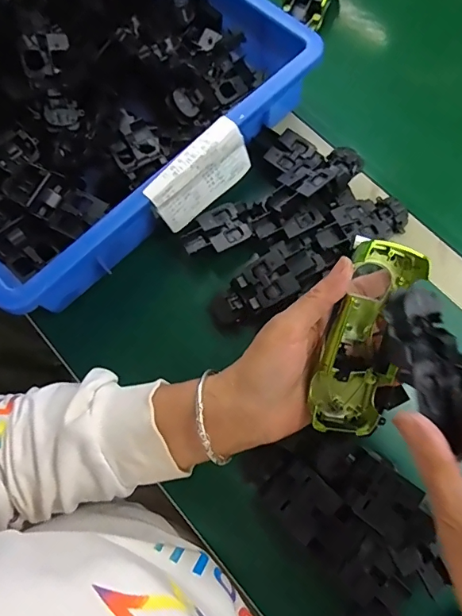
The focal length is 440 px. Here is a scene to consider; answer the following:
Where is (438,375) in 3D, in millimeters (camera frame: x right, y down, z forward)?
(120, 39, 246)

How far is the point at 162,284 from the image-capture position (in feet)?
1.508

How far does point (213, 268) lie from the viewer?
0.443m

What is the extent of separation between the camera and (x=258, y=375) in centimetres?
28.3

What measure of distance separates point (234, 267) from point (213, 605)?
0.903 ft

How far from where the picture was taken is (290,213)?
0.409 meters

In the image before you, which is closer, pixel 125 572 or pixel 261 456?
pixel 125 572

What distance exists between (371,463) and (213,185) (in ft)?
0.908

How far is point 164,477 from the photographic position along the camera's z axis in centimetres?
33.7

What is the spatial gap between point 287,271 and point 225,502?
0.202m

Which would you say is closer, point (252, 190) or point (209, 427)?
point (209, 427)

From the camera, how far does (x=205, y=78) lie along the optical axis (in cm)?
44.2

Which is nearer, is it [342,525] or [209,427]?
[209,427]

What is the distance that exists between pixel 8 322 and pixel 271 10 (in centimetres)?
102.4

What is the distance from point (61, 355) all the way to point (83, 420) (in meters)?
0.134

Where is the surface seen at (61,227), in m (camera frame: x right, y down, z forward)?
(-0.152, -0.073, 0.416)

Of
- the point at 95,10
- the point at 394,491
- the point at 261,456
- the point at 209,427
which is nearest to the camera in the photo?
the point at 209,427

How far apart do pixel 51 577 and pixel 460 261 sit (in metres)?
0.398

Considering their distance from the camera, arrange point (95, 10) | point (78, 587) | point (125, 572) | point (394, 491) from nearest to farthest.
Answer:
point (78, 587), point (125, 572), point (394, 491), point (95, 10)

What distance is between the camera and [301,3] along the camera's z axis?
504 millimetres

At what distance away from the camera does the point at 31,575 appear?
0.733ft

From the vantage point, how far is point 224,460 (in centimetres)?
31.4

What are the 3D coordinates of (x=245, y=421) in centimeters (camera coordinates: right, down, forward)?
(1.1, 7.4, 29.1)
